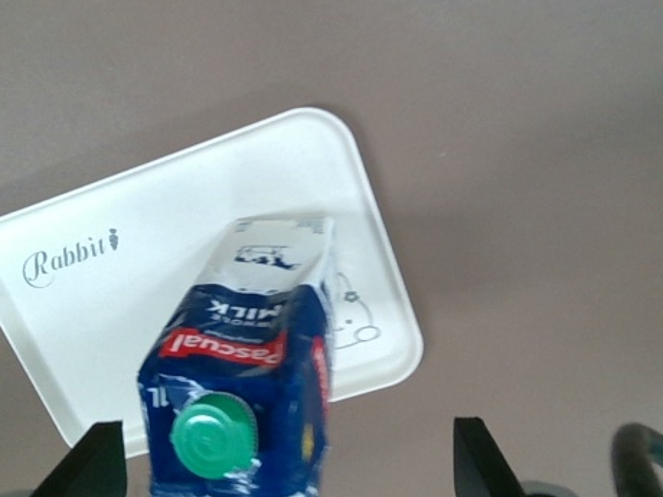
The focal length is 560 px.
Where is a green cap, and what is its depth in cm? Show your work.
Position in the image: (215, 440)
Edge pixels: (174, 450), (254, 421)
Size in pixels = sqrt((254 - 174)^2 + (450 - 421)^2) = 85 px
Real size: about 3.4 cm
Distance from the camera = focal length * real size / size in pixels = 560 * 3.4 / 85 = 22.4 cm
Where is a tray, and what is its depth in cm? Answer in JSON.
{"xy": [84, 272], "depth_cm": 41.9}
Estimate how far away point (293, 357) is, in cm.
24.0
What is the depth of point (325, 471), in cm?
46.2
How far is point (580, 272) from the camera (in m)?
0.40
